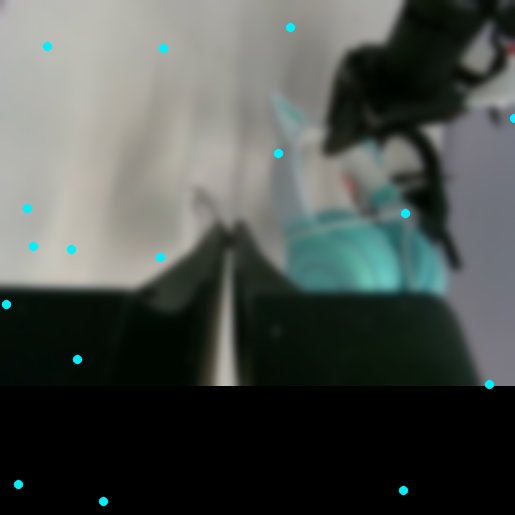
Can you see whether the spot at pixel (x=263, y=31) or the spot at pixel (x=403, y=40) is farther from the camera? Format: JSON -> {"value": "spot at pixel (x=263, y=31)"}
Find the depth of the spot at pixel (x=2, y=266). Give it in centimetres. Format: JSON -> {"value_cm": 28.5}
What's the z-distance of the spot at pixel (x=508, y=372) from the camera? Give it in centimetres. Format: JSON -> {"value_cm": 55.4}
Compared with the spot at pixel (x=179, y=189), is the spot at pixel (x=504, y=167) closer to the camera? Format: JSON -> {"value": false}
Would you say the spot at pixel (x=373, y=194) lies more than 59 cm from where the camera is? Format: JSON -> {"value": false}
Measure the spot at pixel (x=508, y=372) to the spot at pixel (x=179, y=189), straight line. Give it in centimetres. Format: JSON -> {"value_cm": 57.2}
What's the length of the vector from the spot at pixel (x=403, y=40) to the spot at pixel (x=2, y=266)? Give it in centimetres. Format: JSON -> {"value_cm": 36.1}
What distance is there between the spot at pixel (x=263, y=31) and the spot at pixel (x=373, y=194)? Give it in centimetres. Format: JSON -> {"value_cm": 24.1}
